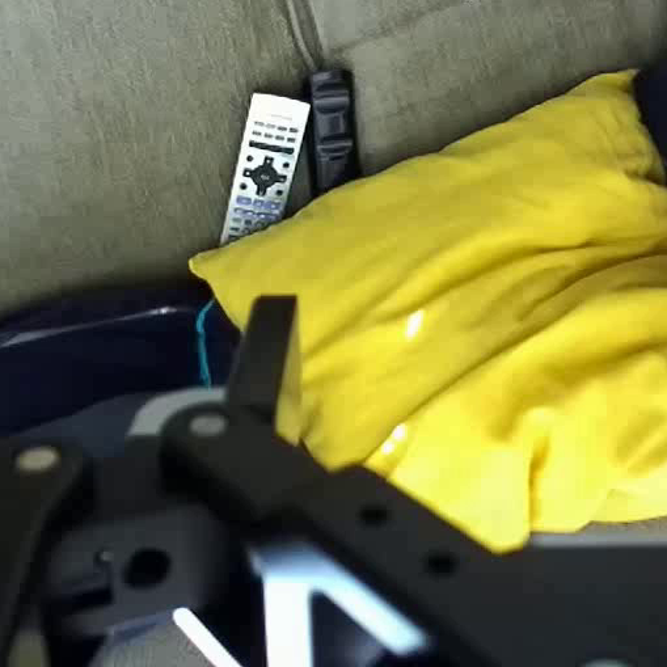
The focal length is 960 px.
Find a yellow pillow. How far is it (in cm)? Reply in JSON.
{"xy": [530, 370], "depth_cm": 70.5}
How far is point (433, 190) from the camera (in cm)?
80.7
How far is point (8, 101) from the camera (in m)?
0.821
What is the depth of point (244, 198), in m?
0.865
